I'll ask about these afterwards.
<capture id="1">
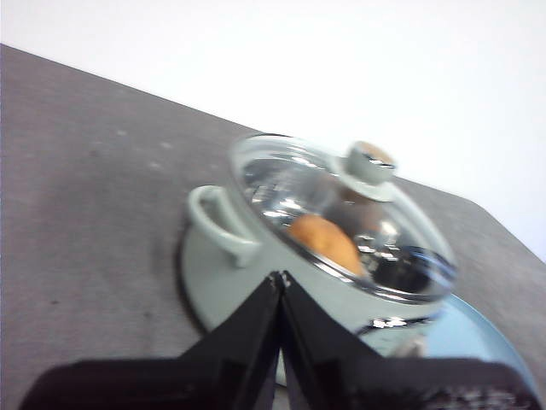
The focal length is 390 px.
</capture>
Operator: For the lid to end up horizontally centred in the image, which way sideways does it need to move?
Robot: Left.
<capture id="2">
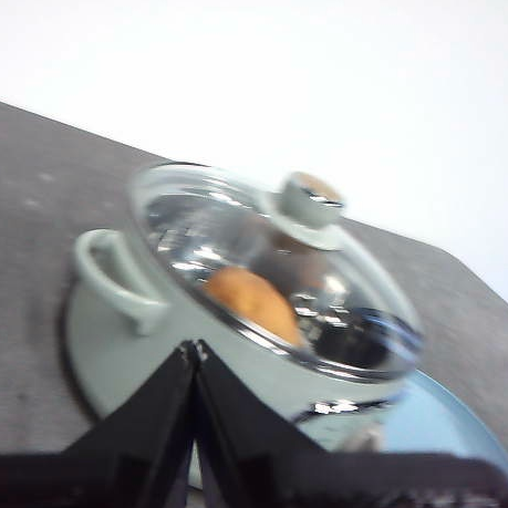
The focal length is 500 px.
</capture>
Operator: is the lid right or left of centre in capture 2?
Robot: Right.
